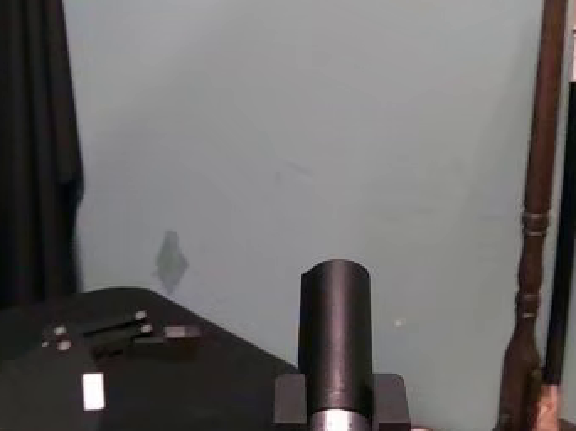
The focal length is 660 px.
> For this image, is the held marker at (x=337, y=369) less than 400 mm away from the camera? True or false?
True.
> For this image, is the point at (x=0, y=351) less than 1000 mm away from the camera? True or false?
True.
> For this image, is the point at (x=467, y=5) less than 260 mm away from the camera? True or false?
False.
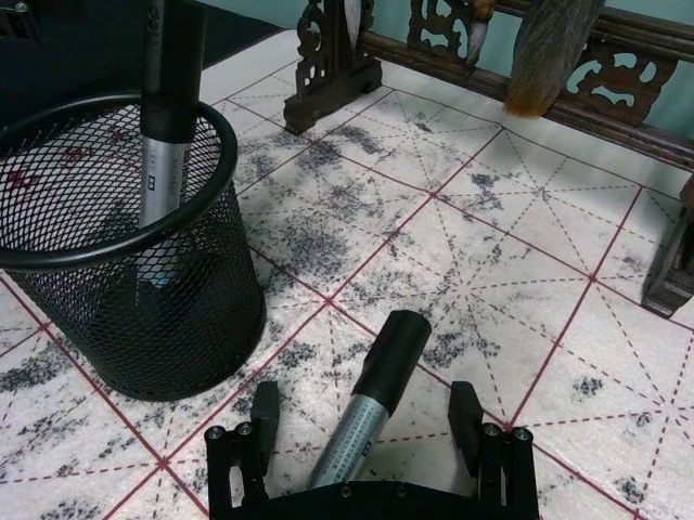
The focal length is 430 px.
> For this image, is the marker at (x=374, y=395) less than 200 mm away from the camera? True or false?
True.
> For this image, is the point at (x=601, y=483) less than 80 mm away from the camera? True or false?
False.
> For this image, is the point at (x=255, y=100) less than 800 mm away from the camera? True or false?
True.
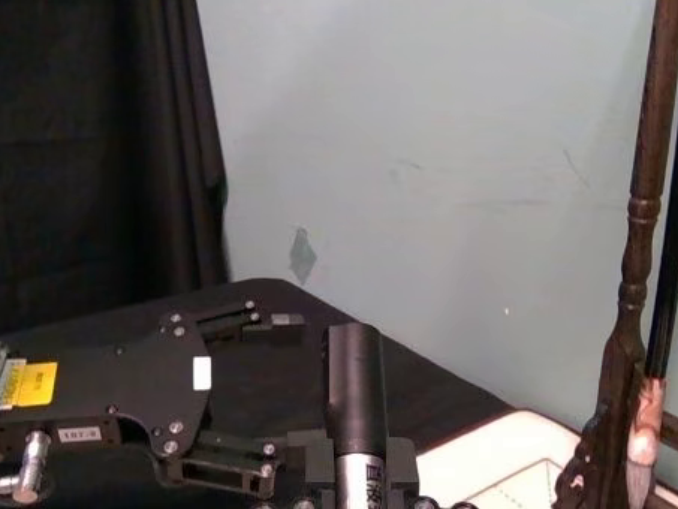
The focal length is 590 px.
> For this image, is the marker at (x=356, y=404) less than 70 mm away from the camera? True or false?
False.
> For this image, is the point at (x=44, y=196) less than 460 mm away from the camera? True or false?
False.
> For this image, is the point at (x=442, y=66) less than 330 mm away from the camera? True or false?
False.
